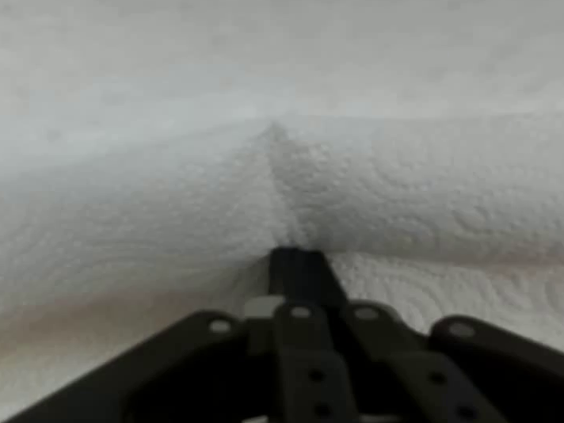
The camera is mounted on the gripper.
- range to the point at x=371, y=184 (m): 0.15
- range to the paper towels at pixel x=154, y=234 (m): 0.15
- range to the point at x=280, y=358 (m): 0.10
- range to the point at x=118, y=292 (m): 0.15
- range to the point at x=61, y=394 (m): 0.09
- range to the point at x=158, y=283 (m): 0.15
